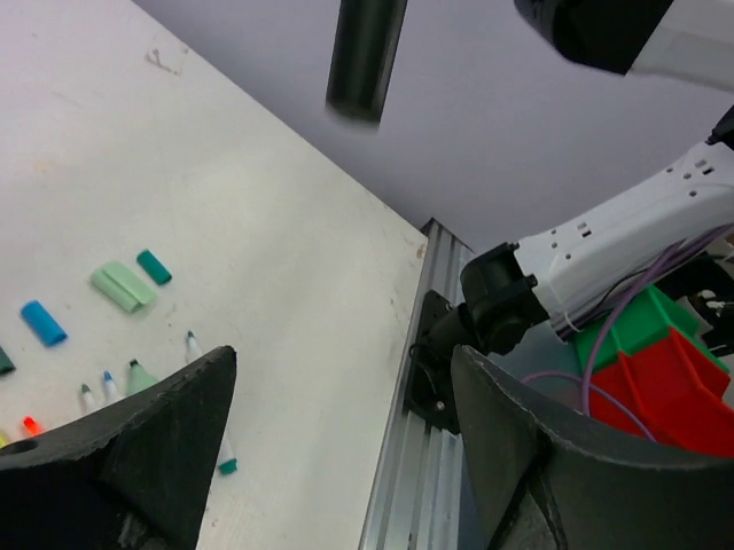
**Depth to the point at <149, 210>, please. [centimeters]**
It's roughly 40.5cm from the lens.

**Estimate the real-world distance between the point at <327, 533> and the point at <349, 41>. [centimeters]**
About 32.7cm, straight-line.

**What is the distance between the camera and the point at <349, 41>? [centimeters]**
About 9.9cm.

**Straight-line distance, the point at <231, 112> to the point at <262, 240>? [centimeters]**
~23.0cm

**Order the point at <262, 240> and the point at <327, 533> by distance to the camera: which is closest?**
The point at <327, 533> is in front.

